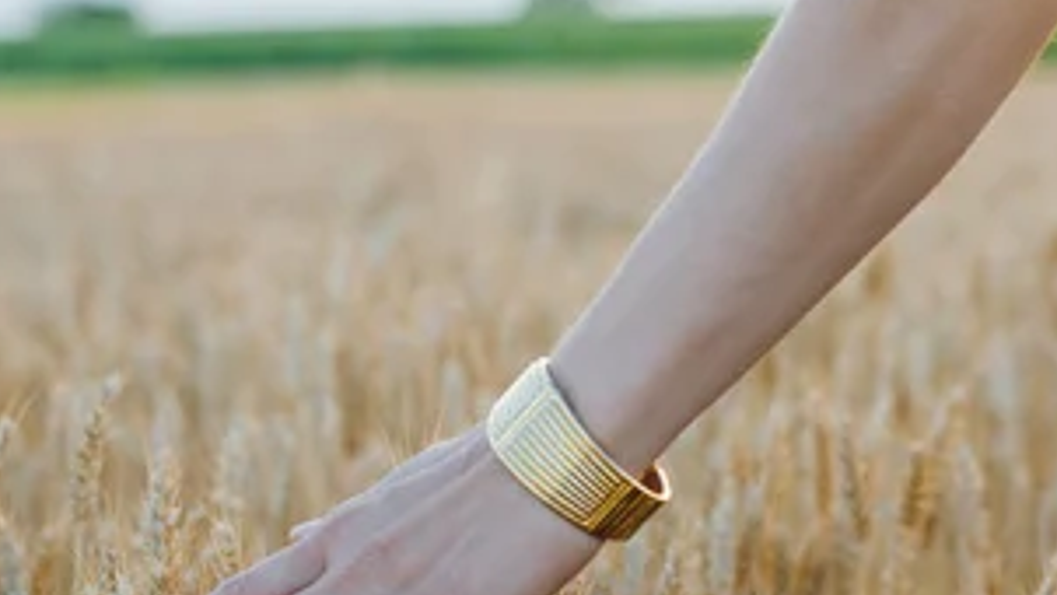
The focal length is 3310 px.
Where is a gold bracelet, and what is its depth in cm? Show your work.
Pixel: (568, 460)
Opposite edges: (502, 397), (638, 526)
Span in the image = √((638 - 502)² + (526 - 397)²) = 187 px
Actual span ≈ 6.3 cm
Depth = focal length × actual span / span in the image = 3310 × 6.3 / 187 = 111.5 cm
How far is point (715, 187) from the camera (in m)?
1.080
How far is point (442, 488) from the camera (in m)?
1.122
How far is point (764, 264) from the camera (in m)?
1.076
